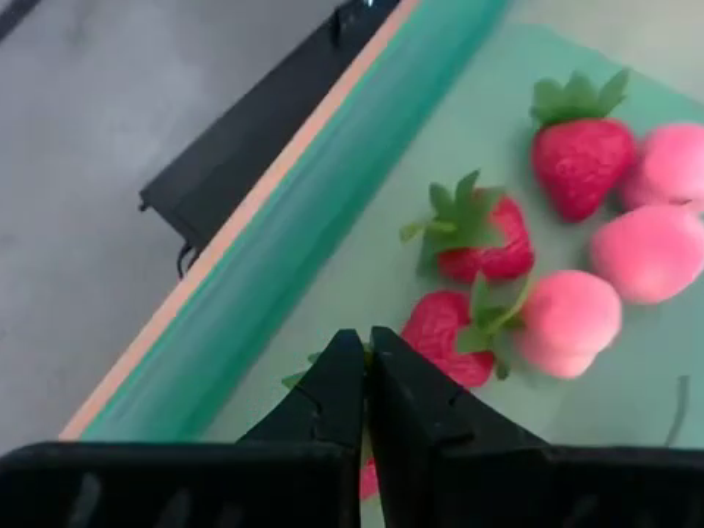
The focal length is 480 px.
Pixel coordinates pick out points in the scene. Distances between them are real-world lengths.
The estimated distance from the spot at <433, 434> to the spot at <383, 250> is 0.117 metres.
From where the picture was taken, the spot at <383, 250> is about 0.176 metres away.
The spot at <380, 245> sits 0.176 metres from the camera.
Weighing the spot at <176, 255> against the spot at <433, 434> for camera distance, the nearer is the spot at <433, 434>.
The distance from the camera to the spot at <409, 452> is 0.071 metres.
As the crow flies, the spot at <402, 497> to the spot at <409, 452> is 0.011 metres.
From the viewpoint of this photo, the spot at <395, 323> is 0.169 metres away.
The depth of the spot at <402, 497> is 0.077 metres.
